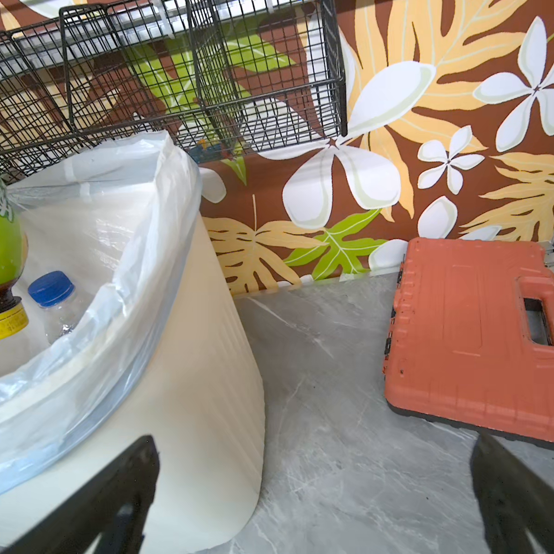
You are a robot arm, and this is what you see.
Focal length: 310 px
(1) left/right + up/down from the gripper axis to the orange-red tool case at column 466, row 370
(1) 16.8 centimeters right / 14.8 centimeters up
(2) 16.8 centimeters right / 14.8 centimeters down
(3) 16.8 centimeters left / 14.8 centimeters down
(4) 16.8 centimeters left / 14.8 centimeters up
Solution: (2)
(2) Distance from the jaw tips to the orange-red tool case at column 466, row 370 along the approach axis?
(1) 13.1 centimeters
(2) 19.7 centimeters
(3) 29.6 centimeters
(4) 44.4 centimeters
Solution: (2)
